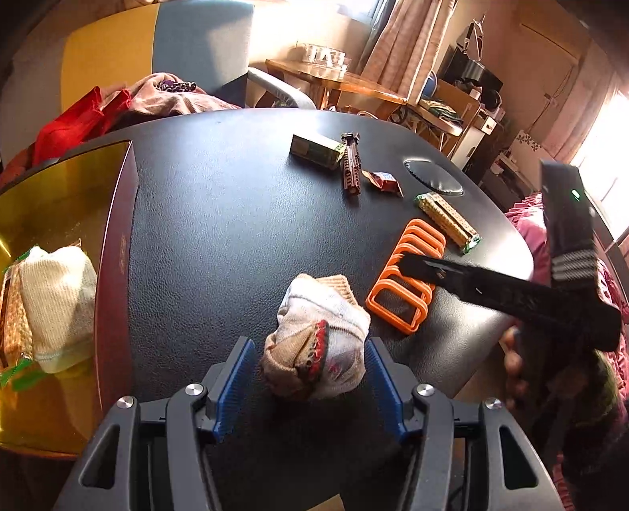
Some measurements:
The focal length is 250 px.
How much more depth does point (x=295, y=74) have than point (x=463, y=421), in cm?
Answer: 72.4cm.
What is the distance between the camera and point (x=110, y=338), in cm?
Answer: 9.3cm.
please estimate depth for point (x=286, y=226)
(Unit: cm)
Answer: 23.2cm.
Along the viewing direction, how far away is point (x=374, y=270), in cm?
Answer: 22.5cm.
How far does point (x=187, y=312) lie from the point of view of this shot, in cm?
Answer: 15.4cm.
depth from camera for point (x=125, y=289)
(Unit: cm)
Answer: 14.2cm.
